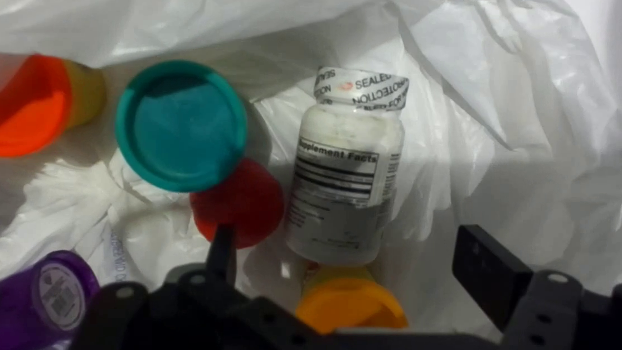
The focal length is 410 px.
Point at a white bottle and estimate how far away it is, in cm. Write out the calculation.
Location: (350, 141)
Edges: (331, 265), (361, 71)
Size in the image = √((361 − 331)² + (265 − 71)²) = 196 px
True size ≈ 8.2 cm
Distance from the camera = focal length × true size ÷ size in the image = 410 × 8.2 ÷ 196 = 17.2 cm
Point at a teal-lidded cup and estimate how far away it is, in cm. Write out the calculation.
Location: (180, 130)
Edges: (116, 121), (246, 131)
Size in the image = √((246 − 116)² + (131 − 121)²) = 130 px
True size ≈ 5.0 cm
Distance from the camera = focal length × true size ÷ size in the image = 410 × 5.0 ÷ 130 = 15.8 cm
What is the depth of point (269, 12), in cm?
13.0
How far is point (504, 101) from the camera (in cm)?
18.0
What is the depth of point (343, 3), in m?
0.137
